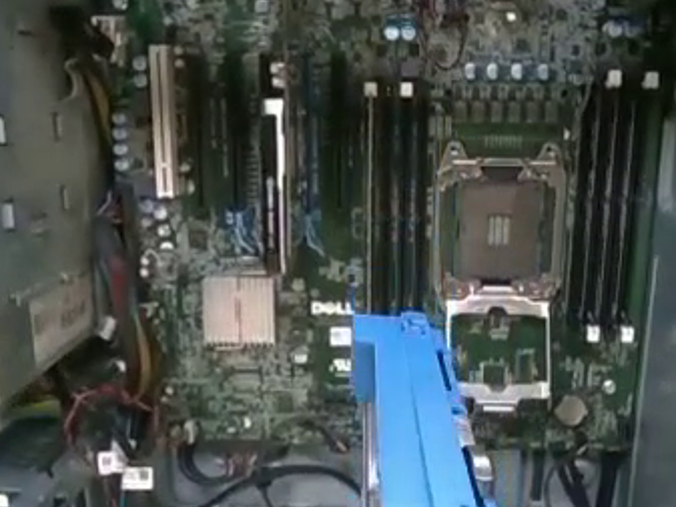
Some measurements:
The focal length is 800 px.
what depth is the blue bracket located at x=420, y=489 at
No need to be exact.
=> 15 centimetres
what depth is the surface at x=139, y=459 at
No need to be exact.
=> 48 centimetres
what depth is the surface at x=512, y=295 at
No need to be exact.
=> 48 centimetres
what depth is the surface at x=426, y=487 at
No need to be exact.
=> 15 centimetres
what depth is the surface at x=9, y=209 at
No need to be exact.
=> 37 centimetres
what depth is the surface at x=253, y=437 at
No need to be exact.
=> 52 centimetres
